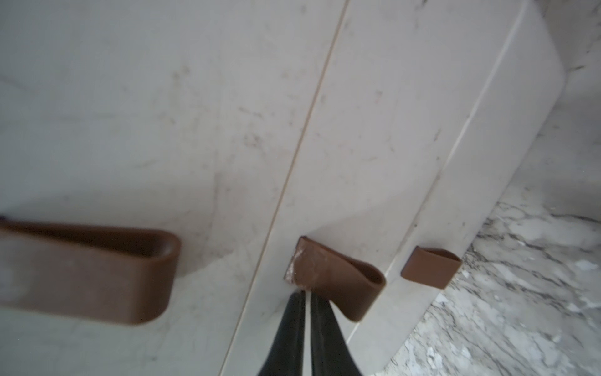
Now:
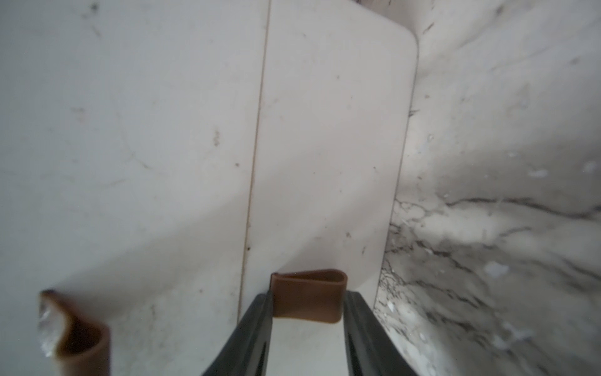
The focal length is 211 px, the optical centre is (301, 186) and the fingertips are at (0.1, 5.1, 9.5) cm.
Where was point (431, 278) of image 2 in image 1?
[518, 261]
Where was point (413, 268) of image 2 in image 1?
[500, 252]
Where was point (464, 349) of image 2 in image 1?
[539, 309]
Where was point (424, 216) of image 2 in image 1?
[524, 218]
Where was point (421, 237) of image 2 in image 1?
[515, 232]
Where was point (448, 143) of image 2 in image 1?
[567, 171]
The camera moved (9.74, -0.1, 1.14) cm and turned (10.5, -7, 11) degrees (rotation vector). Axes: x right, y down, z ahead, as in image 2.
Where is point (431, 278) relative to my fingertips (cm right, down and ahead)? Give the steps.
Same point in image 1: (518, 261)
Lens distortion: small
Without the rotation = (518, 261) rotated by (-10.5, 7, -11) degrees = (618, 267)
Parallax in x = 618 - 431 = 187 px
Pixels from centre = 618 - 301 = 317 px
Depth = (focal length * move right - pixels from centre * move ahead) / parallax = (211 * 9.74 - 317 * 1.14) / 187 = (2055.14 - 361.38) / 187 = 1693.76 / 187 = 9.1 cm
Right of the camera ~ 5.6 cm
Down from the camera ~ 3.7 cm
From the fingertips = (right, down, depth) - fingertips = (5.6, 3.7, 9.1) - (0.1, 5.1, 9.5) = (5.5, -1.4, -0.4) cm
Is that point where the fingertips would close? no
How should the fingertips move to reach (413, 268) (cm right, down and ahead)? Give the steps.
Same point in image 1: (500, 252)
Lens distortion: small
Without the rotation = (500, 252) rotated by (-10.5, 7, -11) degrees = (588, 259)
Parallax in x = 588 - 413 = 175 px
Pixels from centre = 588 - 301 = 287 px
Depth = (focal length * move right - pixels from centre * move ahead) / parallax = (211 * 9.74 - 287 * 1.14) / 175 = (2055.14 - 327.18) / 175 = 1727.96 / 175 = 9.9 cm
Right of the camera ~ 5.3 cm
Down from the camera ~ 3.6 cm
From the fingertips = (right, down, depth) - fingertips = (5.3, 3.6, 9.9) - (0.1, 5.1, 9.5) = (5.2, -1.5, 0.4) cm
Is that point where the fingertips would close? no
